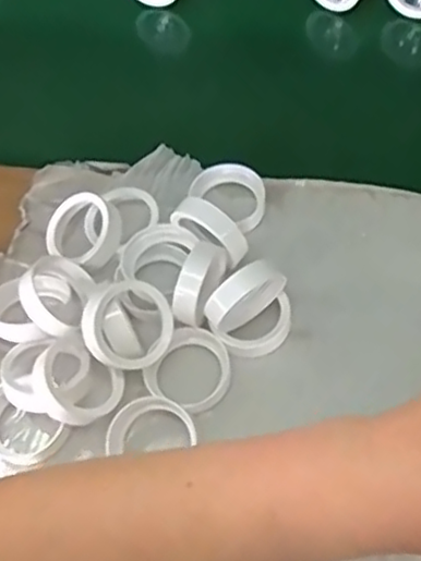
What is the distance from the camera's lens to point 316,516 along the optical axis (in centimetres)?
25.1

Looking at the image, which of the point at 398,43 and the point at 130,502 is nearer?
the point at 130,502

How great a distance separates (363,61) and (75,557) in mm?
524

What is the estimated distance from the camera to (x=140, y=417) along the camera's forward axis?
421 mm

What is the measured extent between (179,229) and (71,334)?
0.099 m

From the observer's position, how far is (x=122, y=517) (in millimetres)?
272

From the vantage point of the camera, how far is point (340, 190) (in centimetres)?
49.8

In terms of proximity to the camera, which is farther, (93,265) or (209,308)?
(93,265)

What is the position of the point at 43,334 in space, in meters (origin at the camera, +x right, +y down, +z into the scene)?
(-0.105, 0.035, 0.444)

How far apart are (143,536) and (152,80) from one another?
674 mm

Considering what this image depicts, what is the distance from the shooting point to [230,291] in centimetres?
40.8

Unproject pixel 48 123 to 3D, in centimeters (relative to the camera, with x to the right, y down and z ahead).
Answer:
(-18.7, -18.1, 83.6)

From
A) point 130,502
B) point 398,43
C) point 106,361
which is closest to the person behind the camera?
point 130,502

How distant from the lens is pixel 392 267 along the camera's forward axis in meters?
0.459

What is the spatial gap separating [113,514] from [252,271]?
0.178 m

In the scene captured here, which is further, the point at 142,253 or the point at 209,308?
the point at 142,253

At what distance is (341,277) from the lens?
18.15 inches

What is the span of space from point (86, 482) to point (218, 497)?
2.18 inches

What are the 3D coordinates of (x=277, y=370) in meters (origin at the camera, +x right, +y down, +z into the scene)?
(0.043, 0.058, 0.440)

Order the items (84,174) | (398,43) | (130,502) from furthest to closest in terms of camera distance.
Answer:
(398,43) > (84,174) > (130,502)

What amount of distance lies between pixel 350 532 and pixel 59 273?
284mm

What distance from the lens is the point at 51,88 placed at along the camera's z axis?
31.90 inches

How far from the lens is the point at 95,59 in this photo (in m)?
0.808
